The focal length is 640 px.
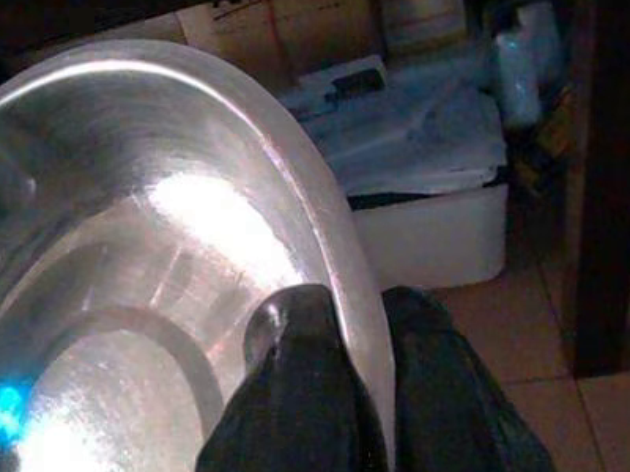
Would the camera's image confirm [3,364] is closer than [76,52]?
No

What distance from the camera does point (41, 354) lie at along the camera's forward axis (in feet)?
0.514

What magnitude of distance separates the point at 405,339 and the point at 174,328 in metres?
0.075

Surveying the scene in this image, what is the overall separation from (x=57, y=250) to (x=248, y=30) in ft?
3.100

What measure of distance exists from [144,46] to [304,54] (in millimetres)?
993

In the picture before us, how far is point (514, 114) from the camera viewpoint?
1026 millimetres

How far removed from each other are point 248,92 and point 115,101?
0.039m

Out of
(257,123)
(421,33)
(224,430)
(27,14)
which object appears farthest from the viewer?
(421,33)

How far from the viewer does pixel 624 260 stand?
733 millimetres

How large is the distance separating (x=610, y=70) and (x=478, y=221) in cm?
40.6

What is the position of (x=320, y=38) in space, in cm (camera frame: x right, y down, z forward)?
(0.7, -31.8, 105.3)

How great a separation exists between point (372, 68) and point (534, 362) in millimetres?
516

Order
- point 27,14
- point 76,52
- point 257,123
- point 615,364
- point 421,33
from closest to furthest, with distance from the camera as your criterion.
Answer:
point 257,123 < point 76,52 < point 27,14 < point 615,364 < point 421,33

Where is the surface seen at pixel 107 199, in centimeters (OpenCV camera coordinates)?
(-5.0, -0.9, 15.1)

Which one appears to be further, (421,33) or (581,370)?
(421,33)

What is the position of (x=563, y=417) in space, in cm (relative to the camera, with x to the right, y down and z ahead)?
(33.3, 24.6, 85.1)

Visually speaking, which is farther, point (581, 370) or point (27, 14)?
point (581, 370)

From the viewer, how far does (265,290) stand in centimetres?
12.1

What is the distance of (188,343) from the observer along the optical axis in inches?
5.26

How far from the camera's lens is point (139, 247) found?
0.147 meters

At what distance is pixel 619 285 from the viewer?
0.764m

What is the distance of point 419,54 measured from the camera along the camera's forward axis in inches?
42.97

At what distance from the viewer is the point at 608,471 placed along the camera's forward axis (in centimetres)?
78.5
